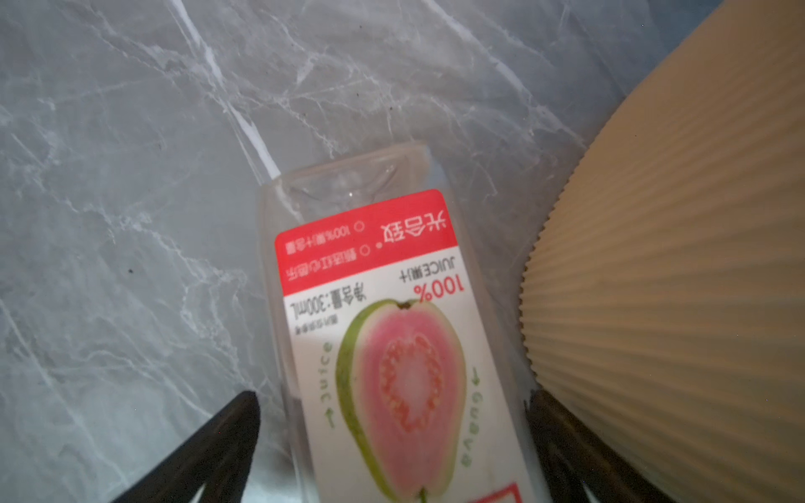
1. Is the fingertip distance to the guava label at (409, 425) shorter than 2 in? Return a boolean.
True
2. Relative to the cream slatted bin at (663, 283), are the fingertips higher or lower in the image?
Lower
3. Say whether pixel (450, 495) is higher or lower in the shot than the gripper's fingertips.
Lower
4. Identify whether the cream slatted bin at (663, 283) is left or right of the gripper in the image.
right
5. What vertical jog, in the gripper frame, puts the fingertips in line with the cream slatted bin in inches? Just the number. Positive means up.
2
